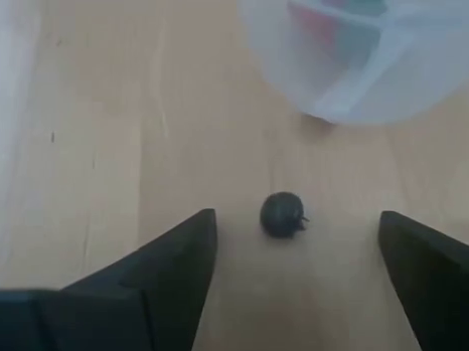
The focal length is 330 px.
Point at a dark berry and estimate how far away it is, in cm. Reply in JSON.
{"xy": [282, 213], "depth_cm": 10.9}
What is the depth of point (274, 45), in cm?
13.8
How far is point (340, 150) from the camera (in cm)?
12.1
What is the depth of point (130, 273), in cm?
6.3
